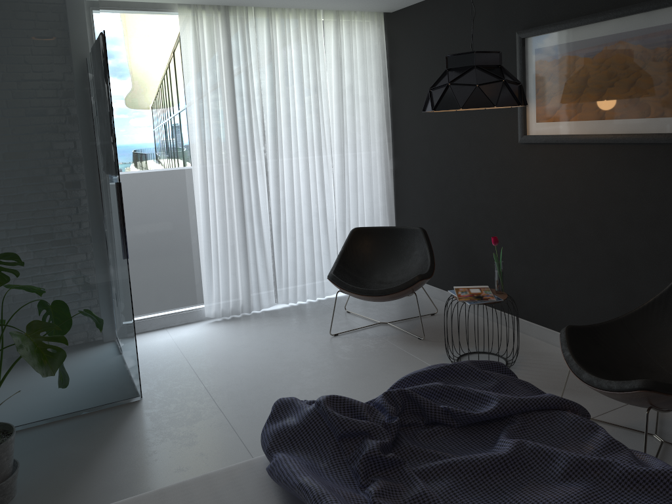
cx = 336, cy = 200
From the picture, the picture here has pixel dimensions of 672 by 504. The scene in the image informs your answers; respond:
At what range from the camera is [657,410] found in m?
2.35

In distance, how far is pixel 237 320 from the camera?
4.69 meters

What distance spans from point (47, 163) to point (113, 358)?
3.77 ft

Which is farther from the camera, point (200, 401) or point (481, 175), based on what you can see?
point (481, 175)

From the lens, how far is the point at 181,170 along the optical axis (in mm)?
4614

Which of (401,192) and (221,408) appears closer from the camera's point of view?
(221,408)

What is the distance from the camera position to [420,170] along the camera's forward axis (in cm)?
497

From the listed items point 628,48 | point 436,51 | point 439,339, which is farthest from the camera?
point 436,51

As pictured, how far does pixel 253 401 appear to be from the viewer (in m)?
3.27

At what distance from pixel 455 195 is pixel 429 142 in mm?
529

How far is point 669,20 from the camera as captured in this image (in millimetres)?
2902

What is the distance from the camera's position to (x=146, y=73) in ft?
14.5

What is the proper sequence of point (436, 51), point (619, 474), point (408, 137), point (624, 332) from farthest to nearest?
point (408, 137), point (436, 51), point (624, 332), point (619, 474)

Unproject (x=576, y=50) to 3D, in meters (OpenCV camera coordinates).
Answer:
(1.42, -0.88, 3.42)

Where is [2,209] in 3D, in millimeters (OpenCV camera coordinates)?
(-1712, 48, 2979)

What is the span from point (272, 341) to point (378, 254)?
1099mm

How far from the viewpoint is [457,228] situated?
15.1ft

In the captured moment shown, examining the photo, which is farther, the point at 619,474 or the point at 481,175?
the point at 481,175

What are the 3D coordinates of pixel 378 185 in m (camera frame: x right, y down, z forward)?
(0.40, -0.14, 5.34)

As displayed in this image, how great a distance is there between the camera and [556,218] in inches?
146

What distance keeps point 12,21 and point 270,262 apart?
2663 mm

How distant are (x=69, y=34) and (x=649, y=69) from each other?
304 cm

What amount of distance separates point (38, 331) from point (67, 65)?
1483 millimetres
